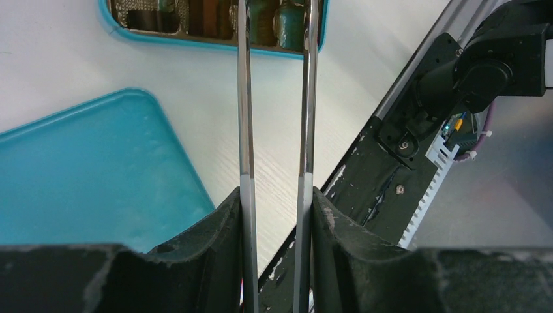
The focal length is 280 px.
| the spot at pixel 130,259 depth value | 38 millimeters |
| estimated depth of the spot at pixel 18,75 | 237 millimeters |
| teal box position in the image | 195,40 |
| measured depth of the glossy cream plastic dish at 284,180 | not found |
